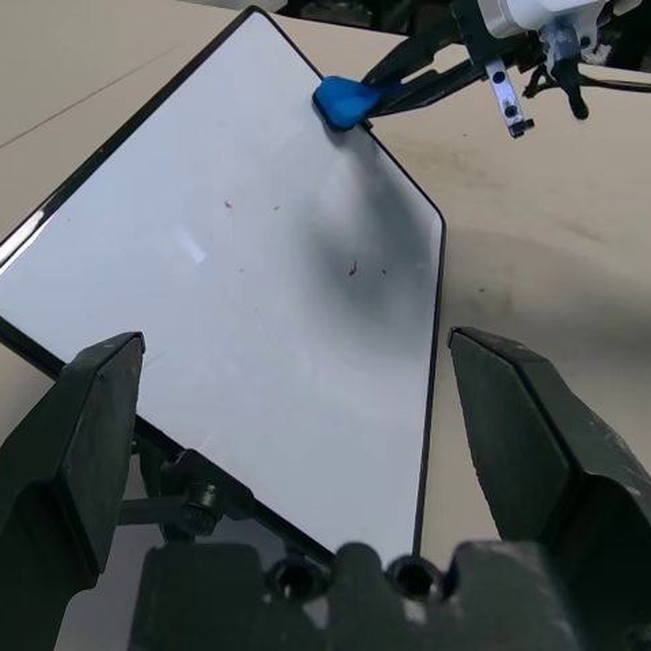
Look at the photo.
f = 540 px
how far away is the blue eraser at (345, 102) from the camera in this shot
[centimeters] 31.9 centimeters
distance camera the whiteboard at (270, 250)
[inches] 9.6 inches
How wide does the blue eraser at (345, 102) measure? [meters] 0.035 meters
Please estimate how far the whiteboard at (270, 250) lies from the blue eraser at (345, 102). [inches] 5.3 inches
